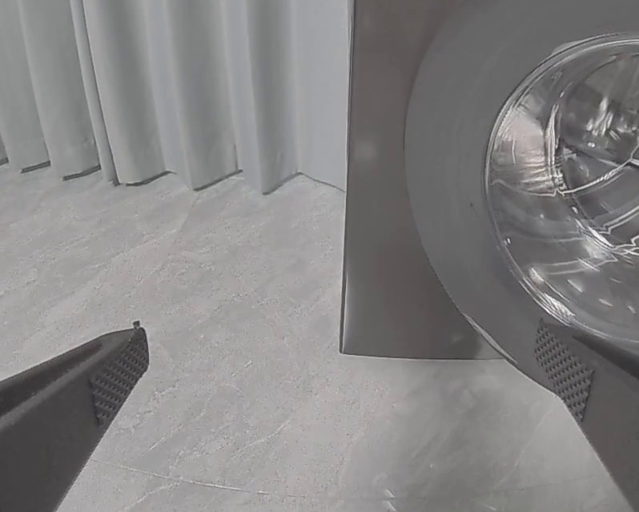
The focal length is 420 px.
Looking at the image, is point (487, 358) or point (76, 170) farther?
point (76, 170)

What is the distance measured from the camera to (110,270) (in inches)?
35.26

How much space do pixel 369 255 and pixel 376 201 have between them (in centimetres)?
9.1

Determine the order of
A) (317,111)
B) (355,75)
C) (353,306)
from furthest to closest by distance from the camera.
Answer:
1. (317,111)
2. (353,306)
3. (355,75)

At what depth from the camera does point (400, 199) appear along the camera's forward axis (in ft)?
1.65

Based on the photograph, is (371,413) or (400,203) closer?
(400,203)

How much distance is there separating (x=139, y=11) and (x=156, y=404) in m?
0.84

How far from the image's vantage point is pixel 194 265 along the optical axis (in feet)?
3.03

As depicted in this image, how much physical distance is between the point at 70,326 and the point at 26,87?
71.1 cm

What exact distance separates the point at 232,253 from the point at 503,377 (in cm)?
60.6

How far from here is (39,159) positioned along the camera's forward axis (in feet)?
3.71

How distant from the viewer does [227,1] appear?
0.80 meters

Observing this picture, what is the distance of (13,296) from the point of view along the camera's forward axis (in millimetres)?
814

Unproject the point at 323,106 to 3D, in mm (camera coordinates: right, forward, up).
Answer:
(8, 952, 353)

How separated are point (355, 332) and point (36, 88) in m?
0.99

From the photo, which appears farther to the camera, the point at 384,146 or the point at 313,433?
the point at 313,433

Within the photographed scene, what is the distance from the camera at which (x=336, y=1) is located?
0.76m

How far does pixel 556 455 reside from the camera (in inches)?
23.87

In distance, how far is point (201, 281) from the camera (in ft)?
2.92

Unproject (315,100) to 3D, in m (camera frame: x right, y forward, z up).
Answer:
(-0.011, 0.953, 0.368)

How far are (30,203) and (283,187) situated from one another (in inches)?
28.63

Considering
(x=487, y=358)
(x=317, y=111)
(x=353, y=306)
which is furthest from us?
(x=317, y=111)

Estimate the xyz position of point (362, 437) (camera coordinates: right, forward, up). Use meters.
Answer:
(0.064, 0.655, -0.285)
